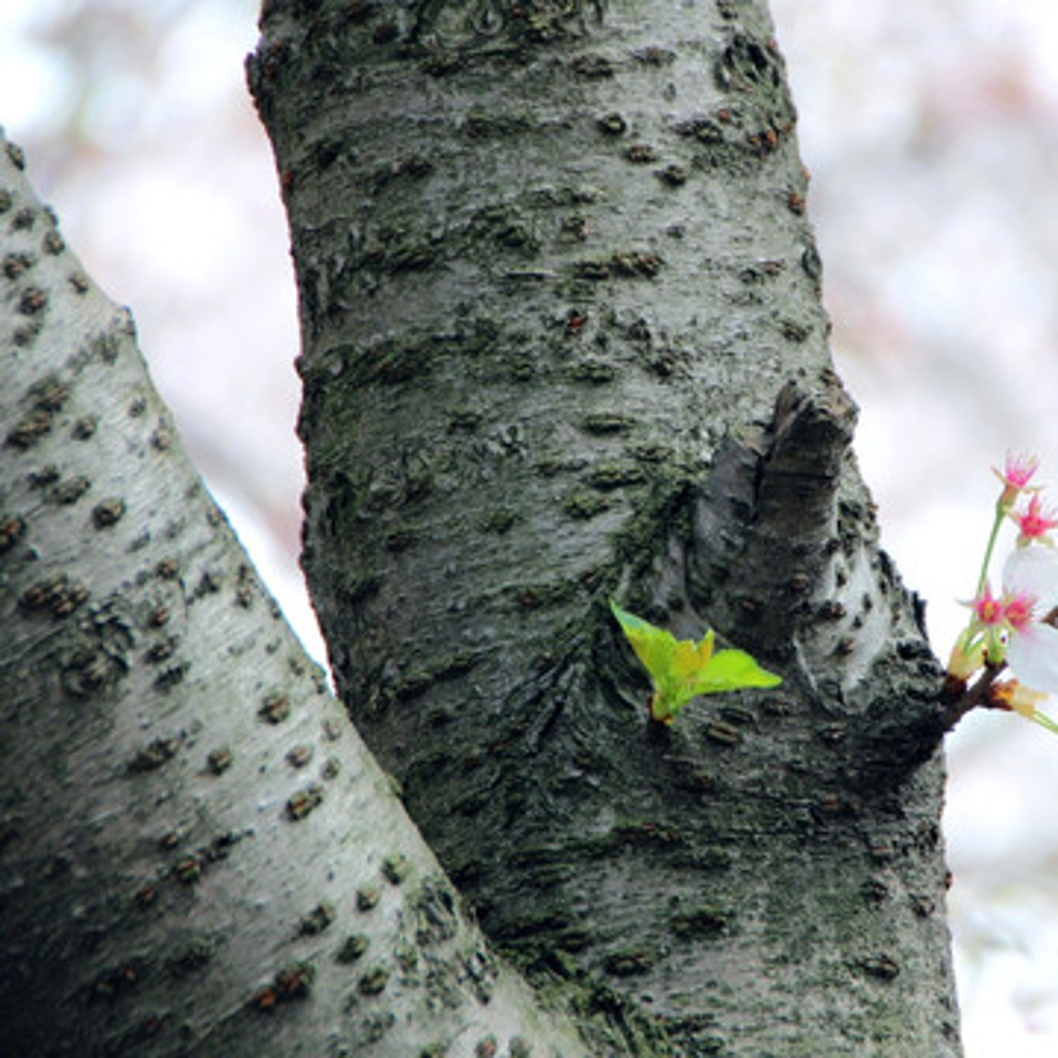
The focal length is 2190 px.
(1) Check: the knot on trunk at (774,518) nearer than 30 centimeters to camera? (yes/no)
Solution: no
